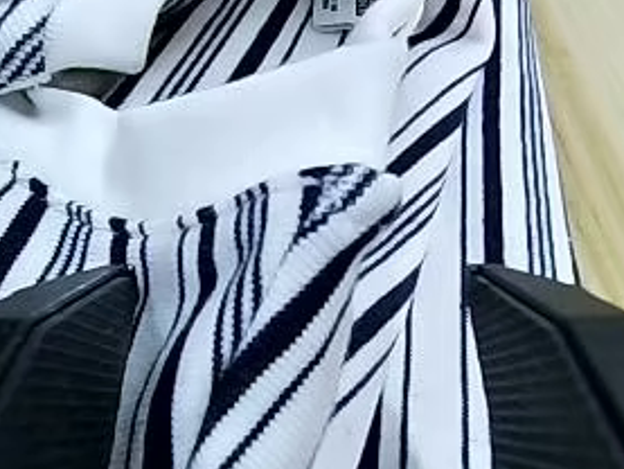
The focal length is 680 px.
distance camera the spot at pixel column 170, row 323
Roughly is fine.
0.10 m
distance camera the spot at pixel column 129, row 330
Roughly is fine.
0.10 m
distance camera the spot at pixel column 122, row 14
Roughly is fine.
0.11 m
